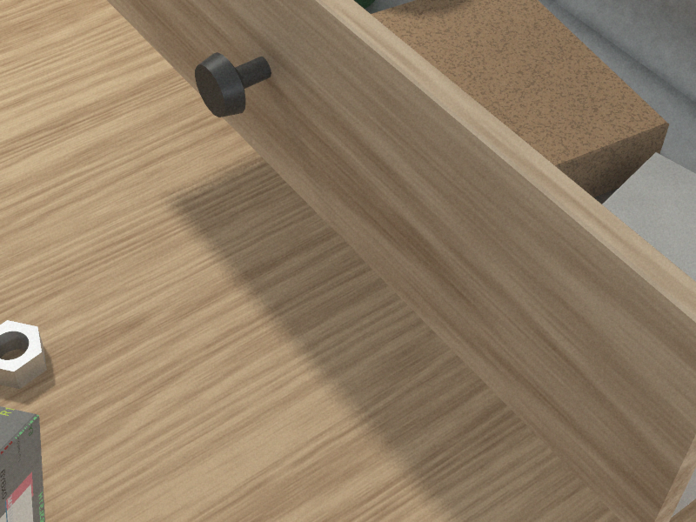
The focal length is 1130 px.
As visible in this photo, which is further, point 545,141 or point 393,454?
point 393,454

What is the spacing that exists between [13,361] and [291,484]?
0.17 meters

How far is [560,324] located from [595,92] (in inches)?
6.74

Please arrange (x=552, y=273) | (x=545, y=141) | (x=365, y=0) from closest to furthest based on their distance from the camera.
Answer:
(x=552, y=273)
(x=545, y=141)
(x=365, y=0)

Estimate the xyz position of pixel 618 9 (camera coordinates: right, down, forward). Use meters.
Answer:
(0.140, -0.130, 0.587)

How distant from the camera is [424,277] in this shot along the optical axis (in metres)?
0.46

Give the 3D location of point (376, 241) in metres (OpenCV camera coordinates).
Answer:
(0.012, -0.008, 0.479)

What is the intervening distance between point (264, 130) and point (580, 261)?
0.663ft

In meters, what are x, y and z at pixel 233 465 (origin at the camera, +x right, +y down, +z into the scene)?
(-0.061, 0.109, 0.605)

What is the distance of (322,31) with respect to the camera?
0.44 m

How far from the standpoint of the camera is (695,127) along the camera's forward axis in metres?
0.56

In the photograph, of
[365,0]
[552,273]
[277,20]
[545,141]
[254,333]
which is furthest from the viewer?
[254,333]

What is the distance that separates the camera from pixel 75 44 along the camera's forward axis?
835mm

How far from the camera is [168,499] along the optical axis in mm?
590

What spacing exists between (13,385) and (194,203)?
0.17 m

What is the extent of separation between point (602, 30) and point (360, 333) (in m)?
0.22

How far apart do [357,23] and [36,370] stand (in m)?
0.32

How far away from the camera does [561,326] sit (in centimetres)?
39.1

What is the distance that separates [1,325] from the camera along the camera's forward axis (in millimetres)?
641

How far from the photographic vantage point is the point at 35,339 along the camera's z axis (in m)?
0.64

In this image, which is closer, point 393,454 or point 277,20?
point 277,20

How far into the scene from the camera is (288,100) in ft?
1.60

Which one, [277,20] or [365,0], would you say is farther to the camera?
[365,0]
